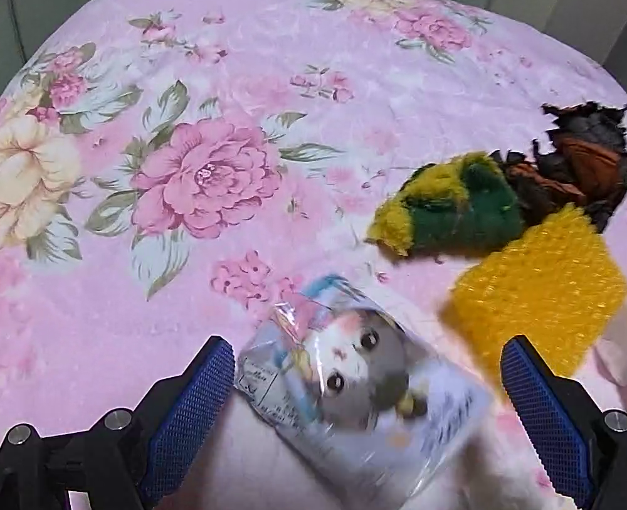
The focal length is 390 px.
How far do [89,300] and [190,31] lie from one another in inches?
8.45

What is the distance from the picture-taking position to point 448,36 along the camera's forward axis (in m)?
0.307

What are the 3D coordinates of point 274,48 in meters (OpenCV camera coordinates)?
(-0.032, -0.147, 0.250)

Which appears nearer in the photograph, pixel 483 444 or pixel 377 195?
pixel 483 444

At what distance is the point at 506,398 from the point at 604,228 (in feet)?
0.366

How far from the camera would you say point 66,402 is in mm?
116

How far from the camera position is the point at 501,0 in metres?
0.902

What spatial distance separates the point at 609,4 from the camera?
2.197 ft

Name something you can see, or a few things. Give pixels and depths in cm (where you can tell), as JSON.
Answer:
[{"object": "yellow bubble sheet", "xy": [541, 302], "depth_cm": 13.5}, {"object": "yellow-green fuzzy scrap", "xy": [447, 214], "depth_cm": 15.7}, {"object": "dark crumpled wrapper", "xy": [585, 157], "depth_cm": 15.5}, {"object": "clear cat-print packet", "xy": [365, 389]}]

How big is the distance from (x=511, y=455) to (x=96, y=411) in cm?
15.7

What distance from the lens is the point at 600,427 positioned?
6.0cm

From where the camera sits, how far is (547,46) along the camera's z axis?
361 millimetres

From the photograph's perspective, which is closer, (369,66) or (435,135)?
(435,135)

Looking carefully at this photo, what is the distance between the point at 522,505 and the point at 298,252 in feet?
0.460

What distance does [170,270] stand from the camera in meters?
0.152

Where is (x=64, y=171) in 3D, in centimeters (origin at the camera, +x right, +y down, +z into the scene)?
(-13.5, -4.2, 17.2)

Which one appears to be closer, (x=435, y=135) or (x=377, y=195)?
(x=377, y=195)

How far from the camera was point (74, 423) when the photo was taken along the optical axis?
11.2 centimetres
